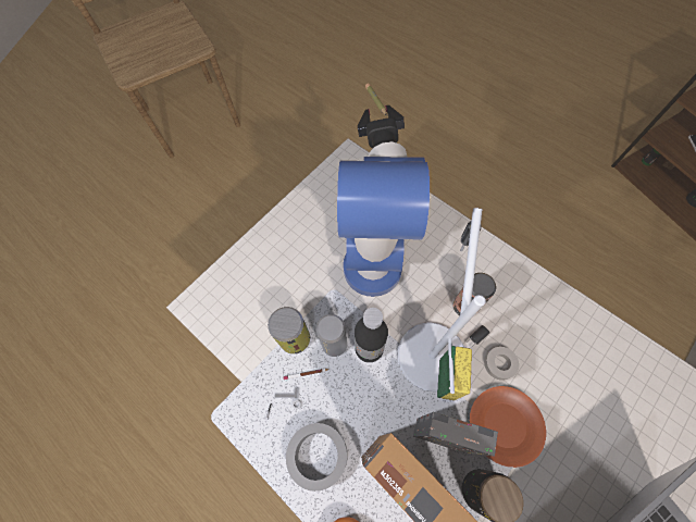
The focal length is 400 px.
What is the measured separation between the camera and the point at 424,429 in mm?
647

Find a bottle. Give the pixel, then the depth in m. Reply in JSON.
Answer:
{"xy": [370, 336], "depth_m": 0.669}

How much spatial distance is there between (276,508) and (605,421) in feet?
3.768

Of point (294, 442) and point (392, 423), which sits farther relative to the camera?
point (392, 423)

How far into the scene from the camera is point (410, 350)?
2.676ft

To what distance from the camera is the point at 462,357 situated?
622 millimetres

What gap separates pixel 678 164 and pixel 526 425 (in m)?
1.610

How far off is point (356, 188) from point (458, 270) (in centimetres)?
50.4

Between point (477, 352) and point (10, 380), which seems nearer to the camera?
point (477, 352)

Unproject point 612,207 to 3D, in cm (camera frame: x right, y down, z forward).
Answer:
(125.1, -25.4, 189.7)

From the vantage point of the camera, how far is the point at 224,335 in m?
0.853

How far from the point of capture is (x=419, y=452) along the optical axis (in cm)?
75.1

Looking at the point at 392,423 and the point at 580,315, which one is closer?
the point at 392,423

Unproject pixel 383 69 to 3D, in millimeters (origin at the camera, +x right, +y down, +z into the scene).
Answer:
(203, -1102, 2305)

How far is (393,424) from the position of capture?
772 mm

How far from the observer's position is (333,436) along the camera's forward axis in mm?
722

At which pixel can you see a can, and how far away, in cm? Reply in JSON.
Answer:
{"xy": [332, 335], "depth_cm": 71.1}

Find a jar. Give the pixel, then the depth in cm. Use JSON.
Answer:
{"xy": [493, 495], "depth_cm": 61.8}

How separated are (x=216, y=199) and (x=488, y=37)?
185.4cm

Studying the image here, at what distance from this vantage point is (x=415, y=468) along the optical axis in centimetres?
47.2
